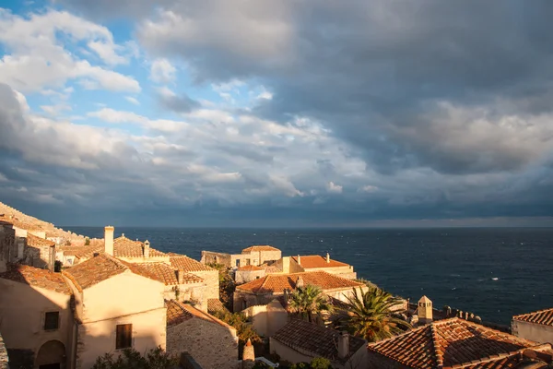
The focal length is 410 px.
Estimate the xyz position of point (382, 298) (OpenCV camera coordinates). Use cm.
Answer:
(671, 723, 2581)

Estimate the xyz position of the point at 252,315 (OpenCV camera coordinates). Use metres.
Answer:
(-1.91, 10.21, 31.80)

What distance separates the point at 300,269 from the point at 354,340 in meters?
27.7

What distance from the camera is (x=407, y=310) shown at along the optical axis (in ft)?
157

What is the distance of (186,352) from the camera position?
697 inches

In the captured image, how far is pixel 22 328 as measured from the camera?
1559 cm

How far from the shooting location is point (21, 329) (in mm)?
15578

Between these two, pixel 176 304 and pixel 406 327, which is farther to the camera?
pixel 406 327

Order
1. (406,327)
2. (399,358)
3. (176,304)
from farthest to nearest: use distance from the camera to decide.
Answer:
(406,327), (176,304), (399,358)

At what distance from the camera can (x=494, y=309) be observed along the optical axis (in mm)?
72312

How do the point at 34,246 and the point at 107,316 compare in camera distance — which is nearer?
the point at 107,316

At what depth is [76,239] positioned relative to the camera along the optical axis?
6103 cm

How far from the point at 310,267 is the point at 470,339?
124 ft

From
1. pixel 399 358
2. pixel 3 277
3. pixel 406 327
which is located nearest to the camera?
pixel 3 277

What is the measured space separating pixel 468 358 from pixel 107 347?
51.0ft

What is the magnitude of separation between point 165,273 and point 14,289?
1508cm

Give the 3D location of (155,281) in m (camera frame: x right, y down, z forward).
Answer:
(-5.02, 4.02, 16.81)

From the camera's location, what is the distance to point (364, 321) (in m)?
25.6

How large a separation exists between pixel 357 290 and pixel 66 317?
31.7m

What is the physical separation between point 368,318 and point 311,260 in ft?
120

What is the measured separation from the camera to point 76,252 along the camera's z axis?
1483 inches

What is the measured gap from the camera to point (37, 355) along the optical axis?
16000 millimetres

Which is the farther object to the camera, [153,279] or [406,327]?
[406,327]
